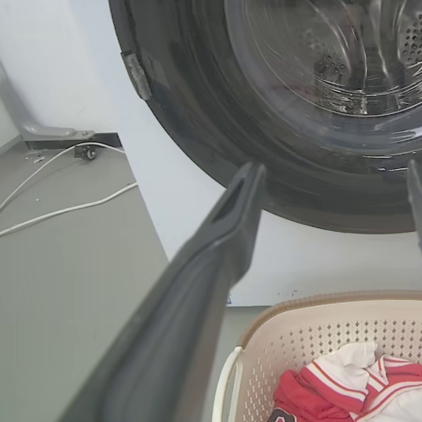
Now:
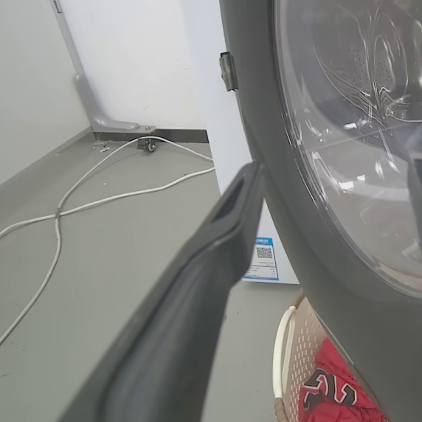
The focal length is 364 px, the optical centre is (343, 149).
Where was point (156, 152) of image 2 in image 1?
[96, 159]
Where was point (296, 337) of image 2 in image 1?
[245, 379]
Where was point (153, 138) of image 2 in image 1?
[91, 144]
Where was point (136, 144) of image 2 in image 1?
[72, 152]
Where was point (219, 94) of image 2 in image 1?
[135, 102]
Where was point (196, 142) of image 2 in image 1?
hidden
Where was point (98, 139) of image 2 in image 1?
[31, 148]
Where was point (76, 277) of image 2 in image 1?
[0, 314]
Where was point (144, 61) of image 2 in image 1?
[74, 59]
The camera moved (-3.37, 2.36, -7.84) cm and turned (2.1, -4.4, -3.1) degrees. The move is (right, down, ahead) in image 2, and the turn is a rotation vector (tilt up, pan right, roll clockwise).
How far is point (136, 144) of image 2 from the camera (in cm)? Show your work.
Same point in image 1: (72, 152)
Lens distortion: too large to triangulate
Estimated depth ≈ 126.1 cm
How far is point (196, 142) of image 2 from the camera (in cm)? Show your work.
Same point in image 1: hidden, so can't triangulate
Estimated depth ≈ 127.0 cm
